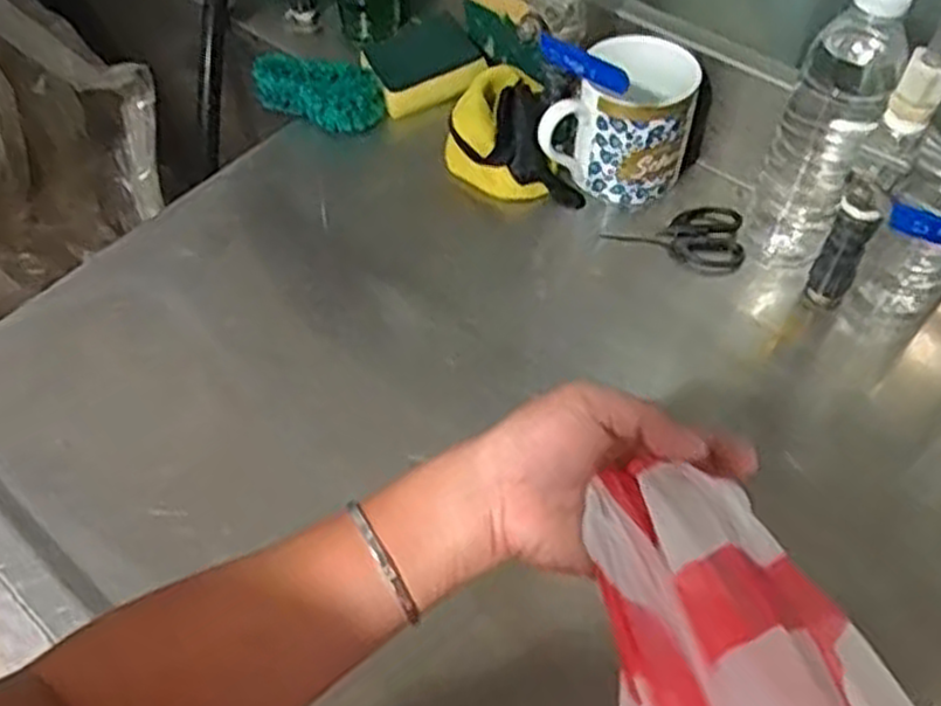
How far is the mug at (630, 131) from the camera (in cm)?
71.3
